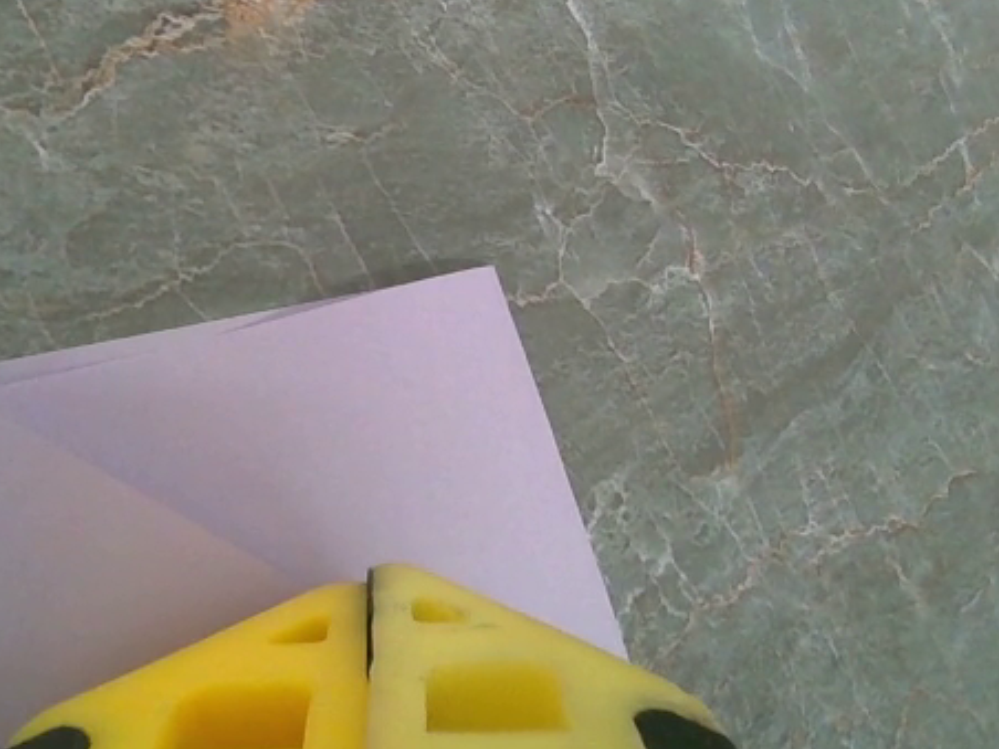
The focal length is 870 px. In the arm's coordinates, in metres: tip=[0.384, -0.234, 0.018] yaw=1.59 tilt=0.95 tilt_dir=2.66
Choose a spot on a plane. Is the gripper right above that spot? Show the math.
Plane: pixel (275, 449)
Spot straight below the gripper: (352, 617)
Gap right in the image ≈ -0.012 m
Gap up in the image ≈ 0.018 m
Image right, in the arm's axes = (cos(yaw), sin(yaw)) = (cos(1.59), sin(1.59)) = (-0.019, 1.000)
Image up, in the arm's axes = (-sin(yaw), cos(yaw)) = (-1.000, -0.019)
Move = gap right × image right + gap up × image up = -0.012 × (-0.019, 1.000) + 0.018 × (-1.000, -0.019) = (-0.018, -0.012) m
New position = tip + move = (0.384, -0.234) + (-0.018, -0.012) = (0.366, -0.246) m
Length of the move = √((-0.018)² + (-0.012)²) = 0.022 m
Lined up (within 0.02 m)? 0.022 ≥ 0.02, so no
